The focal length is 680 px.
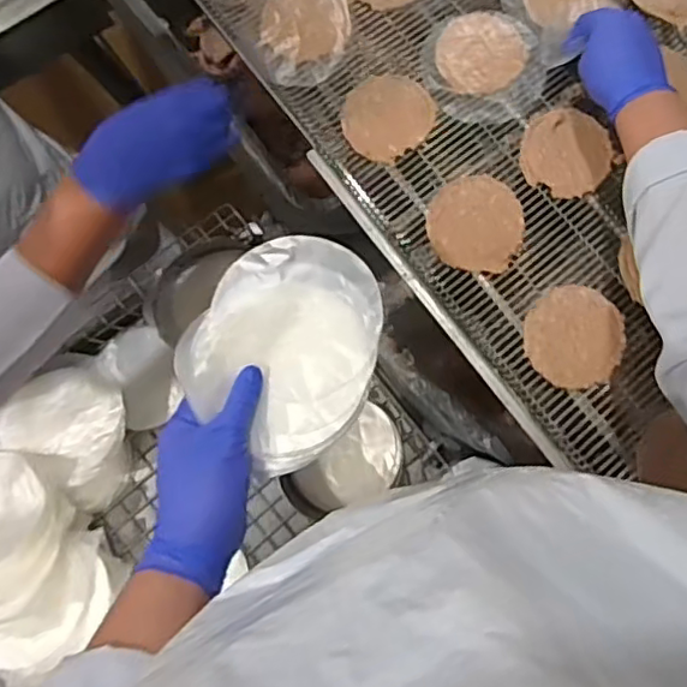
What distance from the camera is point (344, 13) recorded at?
65.7 cm

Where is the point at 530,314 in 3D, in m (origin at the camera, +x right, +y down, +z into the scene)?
(0.169, -0.028, 0.592)

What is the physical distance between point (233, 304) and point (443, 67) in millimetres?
308

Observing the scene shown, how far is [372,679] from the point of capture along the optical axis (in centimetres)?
21.4

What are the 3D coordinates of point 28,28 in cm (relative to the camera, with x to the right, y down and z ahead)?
(-41.5, -43.6, 96.8)

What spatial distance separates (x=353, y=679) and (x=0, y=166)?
26.91 inches

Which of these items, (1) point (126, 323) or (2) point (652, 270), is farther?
(1) point (126, 323)

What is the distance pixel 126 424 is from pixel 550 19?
2.206 ft

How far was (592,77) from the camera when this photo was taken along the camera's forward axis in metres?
0.522

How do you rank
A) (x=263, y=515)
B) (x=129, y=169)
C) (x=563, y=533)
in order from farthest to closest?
(x=263, y=515)
(x=129, y=169)
(x=563, y=533)

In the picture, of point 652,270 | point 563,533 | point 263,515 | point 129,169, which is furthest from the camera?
point 263,515

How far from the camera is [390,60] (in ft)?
2.095

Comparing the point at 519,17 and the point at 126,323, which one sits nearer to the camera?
the point at 519,17

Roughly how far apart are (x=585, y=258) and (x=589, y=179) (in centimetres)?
7.6

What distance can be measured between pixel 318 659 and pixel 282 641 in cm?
1.7

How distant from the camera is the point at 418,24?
0.653m

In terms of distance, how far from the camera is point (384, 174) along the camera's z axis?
24.97 inches

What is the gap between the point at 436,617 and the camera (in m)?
0.216

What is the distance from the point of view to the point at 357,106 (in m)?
0.636

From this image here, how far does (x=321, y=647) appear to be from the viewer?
0.233 metres

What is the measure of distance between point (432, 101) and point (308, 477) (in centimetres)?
47.2

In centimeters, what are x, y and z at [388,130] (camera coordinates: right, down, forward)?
(4.5, -20.6, 63.1)
